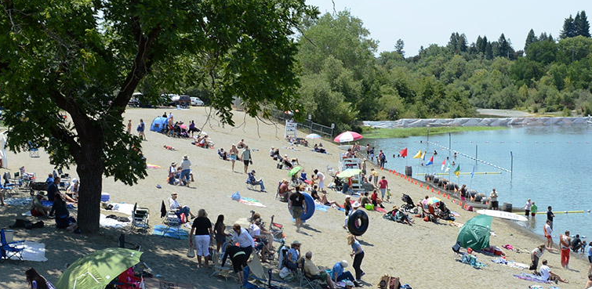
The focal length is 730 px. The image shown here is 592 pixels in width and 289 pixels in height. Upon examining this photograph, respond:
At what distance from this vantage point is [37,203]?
1962 cm

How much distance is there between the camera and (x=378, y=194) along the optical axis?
34.7 metres

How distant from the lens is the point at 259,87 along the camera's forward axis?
16409mm

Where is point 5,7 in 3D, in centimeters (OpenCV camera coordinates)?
(-571, -271, 1468)

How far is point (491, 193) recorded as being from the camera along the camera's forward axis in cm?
4091

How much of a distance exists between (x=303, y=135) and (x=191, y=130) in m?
19.7

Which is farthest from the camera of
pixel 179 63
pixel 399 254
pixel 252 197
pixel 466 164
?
pixel 466 164

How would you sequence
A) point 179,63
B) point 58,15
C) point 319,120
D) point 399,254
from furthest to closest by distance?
point 319,120 > point 399,254 > point 179,63 > point 58,15

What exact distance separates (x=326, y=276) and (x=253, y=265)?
1788 mm

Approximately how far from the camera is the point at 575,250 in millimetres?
29009

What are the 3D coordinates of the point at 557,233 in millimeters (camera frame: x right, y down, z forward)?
(11848, 4045, 32813)

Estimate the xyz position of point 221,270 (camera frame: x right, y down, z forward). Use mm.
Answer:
(-1741, 2960, 17325)

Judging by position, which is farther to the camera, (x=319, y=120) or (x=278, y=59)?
(x=319, y=120)

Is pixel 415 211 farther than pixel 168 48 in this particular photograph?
Yes

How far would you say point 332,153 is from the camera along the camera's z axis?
52.1 meters

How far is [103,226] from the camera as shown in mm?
19622

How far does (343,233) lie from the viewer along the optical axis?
83.1 ft

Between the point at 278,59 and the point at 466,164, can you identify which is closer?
the point at 278,59

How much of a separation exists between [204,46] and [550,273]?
45.0 ft

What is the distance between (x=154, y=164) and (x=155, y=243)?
46.0ft

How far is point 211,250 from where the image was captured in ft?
58.9

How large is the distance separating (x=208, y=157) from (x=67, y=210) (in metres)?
18.8

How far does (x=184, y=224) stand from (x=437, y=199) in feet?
59.4
